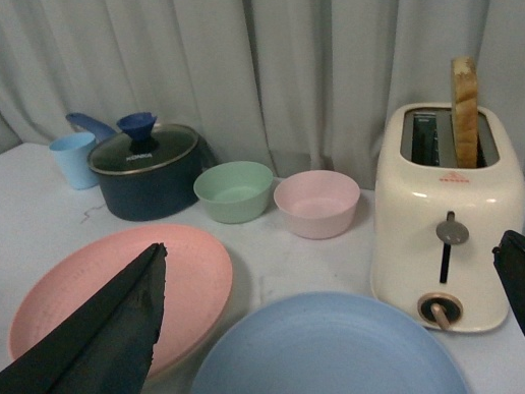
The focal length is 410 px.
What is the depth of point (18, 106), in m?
0.86
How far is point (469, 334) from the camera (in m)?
0.39
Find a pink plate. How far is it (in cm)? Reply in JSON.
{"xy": [198, 266], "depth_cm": 49.9}
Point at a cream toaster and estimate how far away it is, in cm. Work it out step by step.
Position in the image: (443, 215)
Endpoints: (375, 209), (522, 224)
Size in the image = √((522 − 375)² + (224 − 209)²) = 148 px
Physical size ≈ 12.2 cm
Depth = focal length × physical size ÷ size in the image = 410 × 12.2 ÷ 148 = 33.8 cm
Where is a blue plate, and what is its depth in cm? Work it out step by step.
Position in the image: (316, 342)
Endpoints: (217, 343), (440, 343)
Size in the image = 440 − 217 = 223 px
Physical size ≈ 20.2 cm
Depth = focal length × physical size ÷ size in the image = 410 × 20.2 ÷ 223 = 37.1 cm
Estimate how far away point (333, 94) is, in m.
0.54
